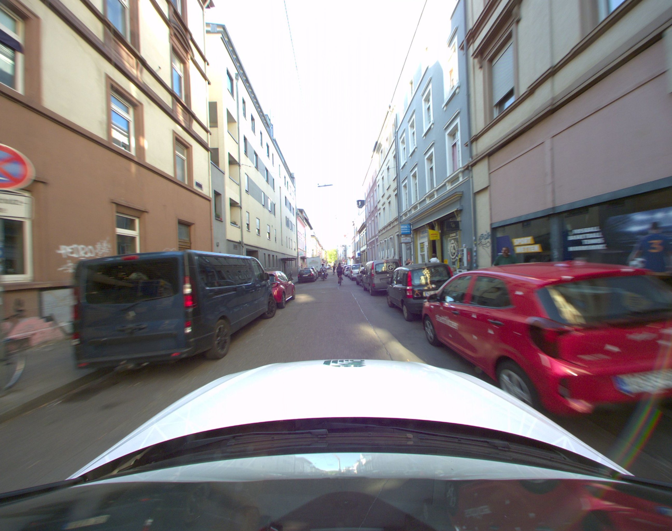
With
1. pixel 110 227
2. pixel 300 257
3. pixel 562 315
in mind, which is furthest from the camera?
pixel 300 257

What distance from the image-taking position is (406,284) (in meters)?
6.83

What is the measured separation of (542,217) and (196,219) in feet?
42.7

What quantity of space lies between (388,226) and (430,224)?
1066 cm

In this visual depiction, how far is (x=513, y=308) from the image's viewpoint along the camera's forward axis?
2578 mm

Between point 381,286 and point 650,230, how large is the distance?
8874mm

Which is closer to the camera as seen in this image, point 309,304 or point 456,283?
point 456,283

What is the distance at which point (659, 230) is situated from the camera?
425cm

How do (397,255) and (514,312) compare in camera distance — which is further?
(397,255)

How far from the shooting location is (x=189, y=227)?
447 inches

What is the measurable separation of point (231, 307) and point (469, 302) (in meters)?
4.29

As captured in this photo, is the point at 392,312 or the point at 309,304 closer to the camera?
the point at 392,312

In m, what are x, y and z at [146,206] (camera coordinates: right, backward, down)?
(-6.57, -8.52, -1.93)

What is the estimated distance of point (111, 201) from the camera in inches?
282

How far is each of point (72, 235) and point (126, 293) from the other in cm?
332

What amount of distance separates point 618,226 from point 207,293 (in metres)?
7.73

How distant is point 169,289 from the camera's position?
428 centimetres

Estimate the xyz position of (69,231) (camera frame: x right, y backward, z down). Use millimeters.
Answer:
(-6464, -5988, -757)

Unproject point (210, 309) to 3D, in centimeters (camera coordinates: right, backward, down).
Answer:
(-219, -424, 76)

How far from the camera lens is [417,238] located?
16610 millimetres

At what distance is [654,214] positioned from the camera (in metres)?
4.31

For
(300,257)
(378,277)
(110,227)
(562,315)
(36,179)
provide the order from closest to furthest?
(562,315) → (36,179) → (110,227) → (378,277) → (300,257)

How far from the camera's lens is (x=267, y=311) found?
26.2 ft
